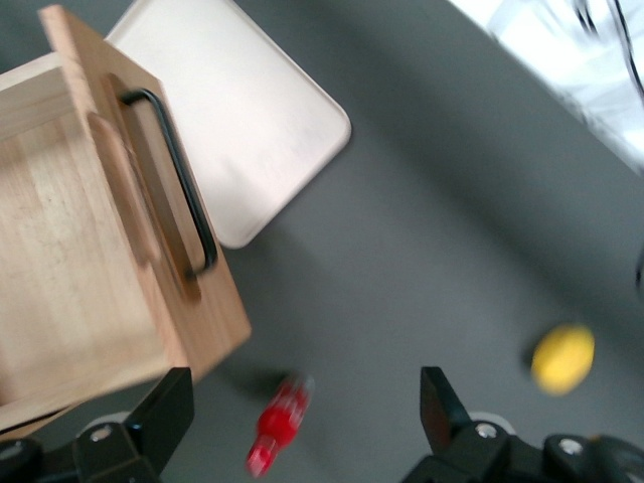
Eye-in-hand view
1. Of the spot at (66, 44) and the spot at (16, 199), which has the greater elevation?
The spot at (66, 44)
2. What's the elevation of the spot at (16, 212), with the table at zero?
9.3 in
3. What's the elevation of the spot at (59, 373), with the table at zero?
9.5 in
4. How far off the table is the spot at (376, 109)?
0.0 in
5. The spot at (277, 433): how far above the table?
5.5 in
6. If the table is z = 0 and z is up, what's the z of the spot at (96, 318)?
9.4 in
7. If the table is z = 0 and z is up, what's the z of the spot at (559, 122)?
0.0 in
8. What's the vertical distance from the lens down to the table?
22.7 in
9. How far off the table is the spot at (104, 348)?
9.5 in
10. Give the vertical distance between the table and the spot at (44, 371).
9.4 in
